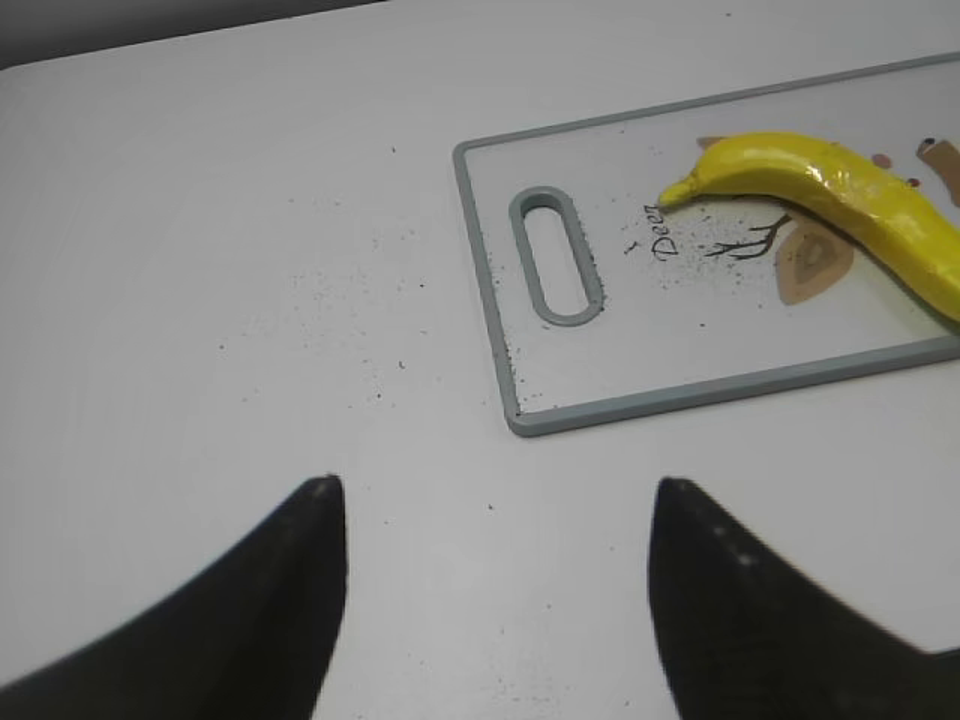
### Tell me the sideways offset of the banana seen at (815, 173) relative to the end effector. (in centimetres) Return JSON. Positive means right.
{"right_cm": 17.8}

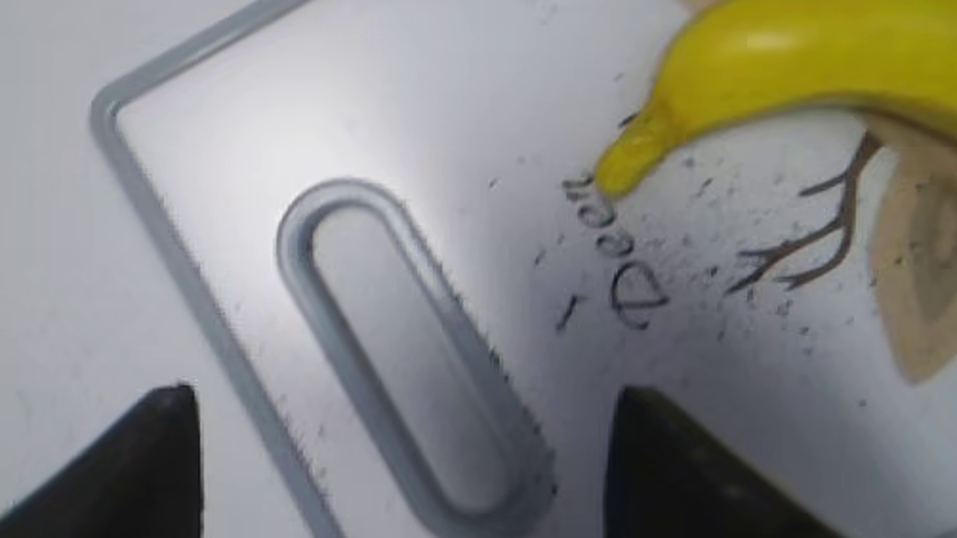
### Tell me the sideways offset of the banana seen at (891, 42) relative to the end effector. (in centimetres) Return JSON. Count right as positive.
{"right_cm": 11.3}

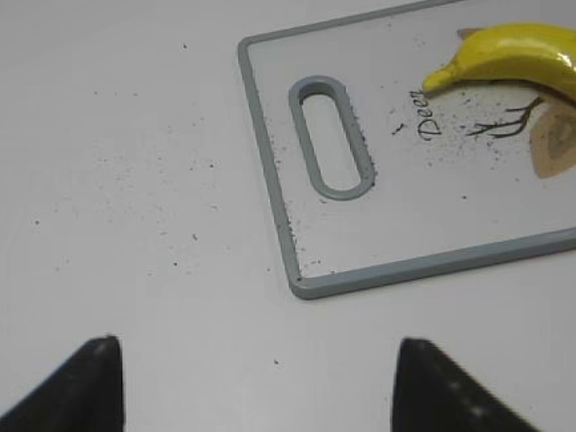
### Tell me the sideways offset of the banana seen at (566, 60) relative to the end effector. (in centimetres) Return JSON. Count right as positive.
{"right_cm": 19.0}

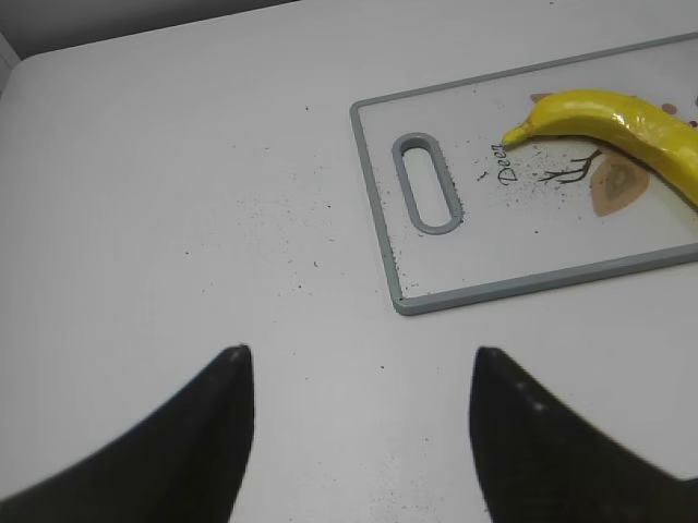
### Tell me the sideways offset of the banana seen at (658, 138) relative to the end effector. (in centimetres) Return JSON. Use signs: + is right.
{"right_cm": 21.4}

